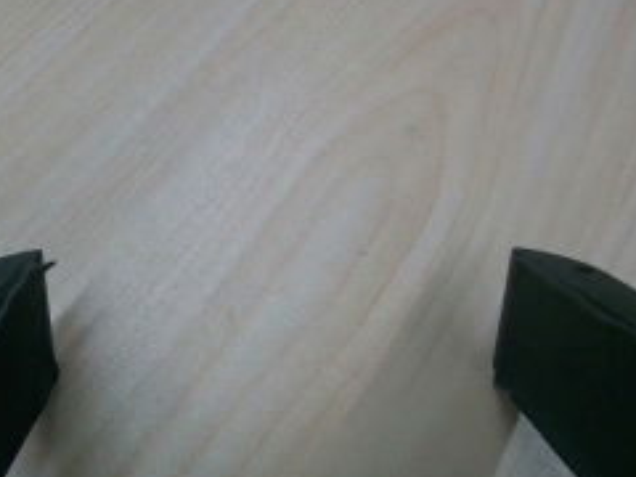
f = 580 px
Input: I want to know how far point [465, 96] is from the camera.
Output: Around 13.9 cm.
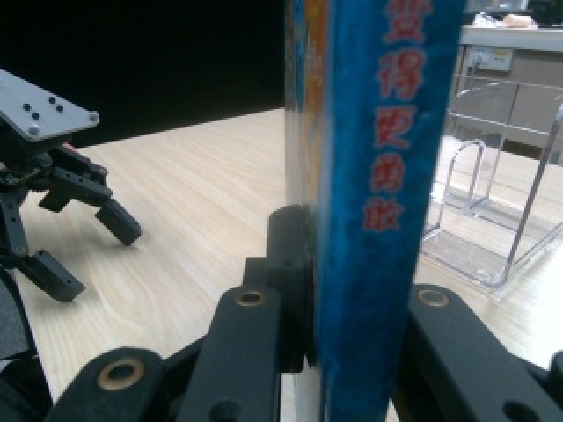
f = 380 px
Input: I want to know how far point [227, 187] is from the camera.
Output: Around 44.9 cm.
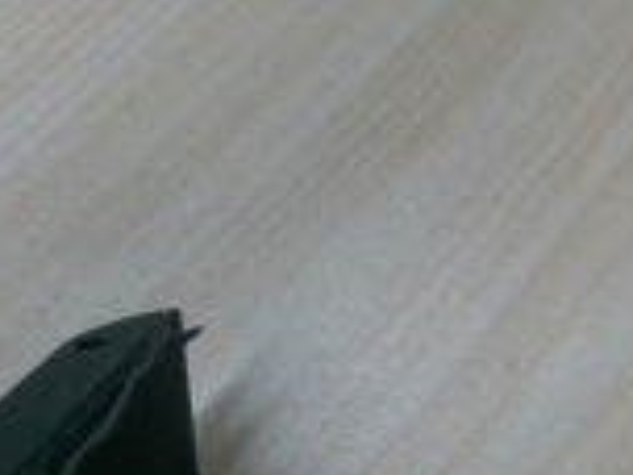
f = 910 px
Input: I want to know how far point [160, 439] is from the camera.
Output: Around 8.4 cm.
